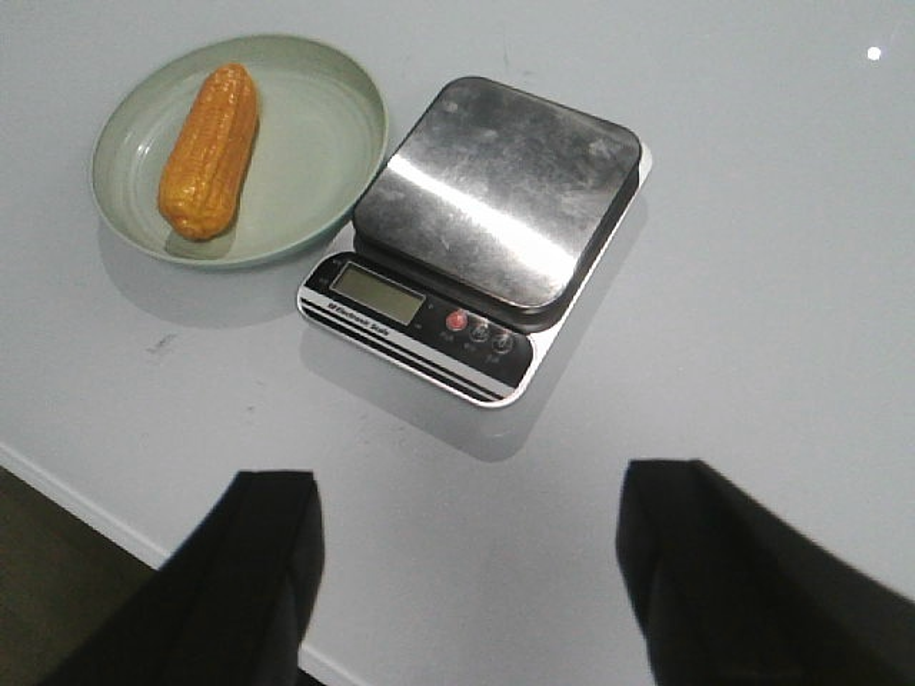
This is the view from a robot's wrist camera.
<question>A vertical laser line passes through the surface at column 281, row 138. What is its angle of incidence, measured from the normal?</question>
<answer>2 deg</answer>
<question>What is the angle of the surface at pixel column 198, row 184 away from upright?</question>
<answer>60 deg</answer>
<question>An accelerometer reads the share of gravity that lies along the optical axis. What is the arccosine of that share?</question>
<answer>28 deg</answer>
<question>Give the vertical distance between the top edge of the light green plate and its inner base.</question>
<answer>2.2 cm</answer>
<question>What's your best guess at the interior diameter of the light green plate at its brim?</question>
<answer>18.9 cm</answer>
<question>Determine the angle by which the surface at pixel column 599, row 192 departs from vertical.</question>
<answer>89 deg</answer>
